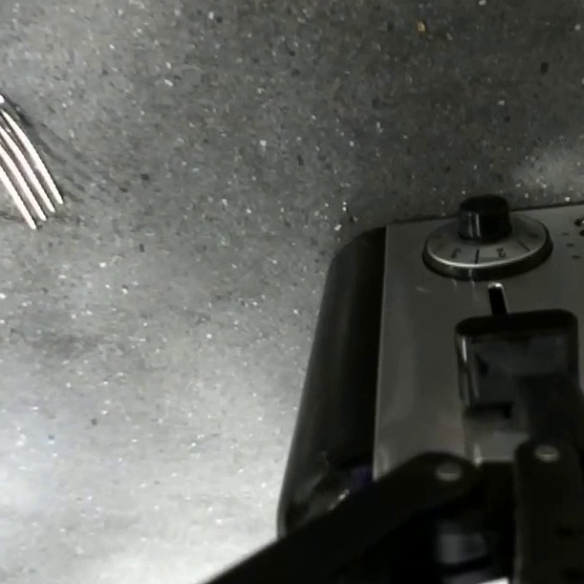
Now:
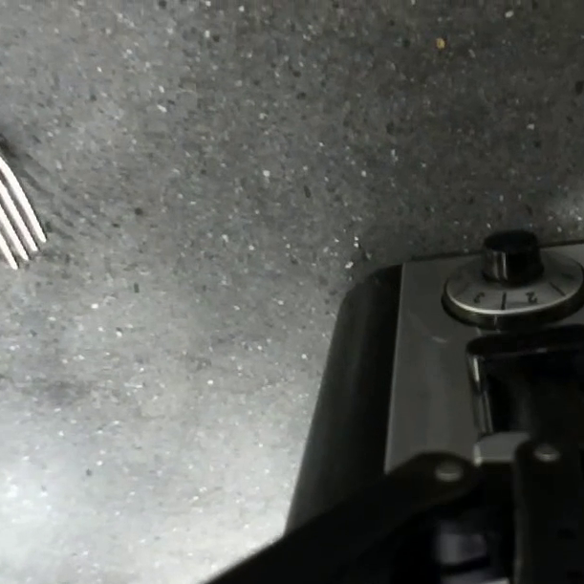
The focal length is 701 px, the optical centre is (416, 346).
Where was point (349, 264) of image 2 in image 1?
[337, 226]
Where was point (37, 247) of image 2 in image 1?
[54, 209]
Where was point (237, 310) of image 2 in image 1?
[235, 268]
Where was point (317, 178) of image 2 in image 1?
[309, 147]
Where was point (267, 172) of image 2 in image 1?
[263, 142]
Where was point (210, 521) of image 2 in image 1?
[207, 466]
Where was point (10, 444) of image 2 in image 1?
[20, 395]
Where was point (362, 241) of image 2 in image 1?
[350, 205]
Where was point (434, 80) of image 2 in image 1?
[415, 60]
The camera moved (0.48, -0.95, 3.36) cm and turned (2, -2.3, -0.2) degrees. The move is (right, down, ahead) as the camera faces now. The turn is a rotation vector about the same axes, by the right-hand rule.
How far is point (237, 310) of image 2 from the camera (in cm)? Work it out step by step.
Same point in image 1: (235, 268)
Lens distortion: small
With the camera's turn undone = (235, 268) rotated by (-2, 2.3, 0.2) degrees = (265, 293)
Disparity in x = 265 - 237 = 28 px
Pixels from centre = 265 - 416 = -151 px
Depth = (focal length * move right - pixels from centre * move ahead) / disparity = (701 * 0.48 - (-151) * 3.36) / 28 = (336.48 - (-507.36)) / 28 = 843.84 / 28 = 30.1 cm
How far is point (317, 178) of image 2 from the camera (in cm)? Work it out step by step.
Same point in image 1: (309, 147)
Lens distortion: small
With the camera's turn undone = (309, 147) rotated by (-2, 2.3, 0.2) degrees = (339, 174)
Disparity in x = 339 - 317 = 22 px
Pixels from centre = 339 - 416 = -77 px
Depth = (focal length * move right - pixels from centre * move ahead) / disparity = (701 * 0.48 - (-77) * 3.36) / 22 = (336.48 - (-258.72)) / 22 = 595.2 / 22 = 27.1 cm
